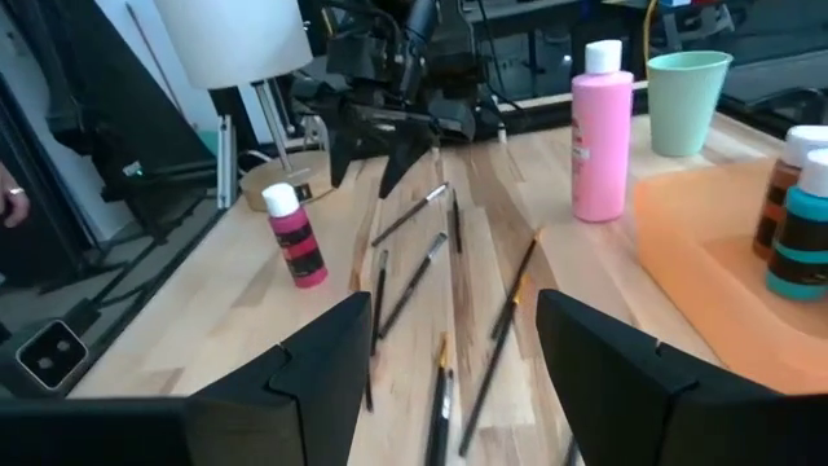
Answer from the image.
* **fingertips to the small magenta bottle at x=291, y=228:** 29 centimetres
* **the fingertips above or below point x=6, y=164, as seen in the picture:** Below
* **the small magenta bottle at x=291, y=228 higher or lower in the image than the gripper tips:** Higher
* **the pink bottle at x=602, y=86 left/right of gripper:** Right
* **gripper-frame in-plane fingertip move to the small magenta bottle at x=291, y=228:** Left 13 centimetres, down 7 centimetres
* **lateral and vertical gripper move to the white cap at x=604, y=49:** Right 14 centimetres, up 8 centimetres
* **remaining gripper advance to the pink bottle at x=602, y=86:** 27 centimetres
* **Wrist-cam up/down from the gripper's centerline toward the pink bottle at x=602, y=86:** Up
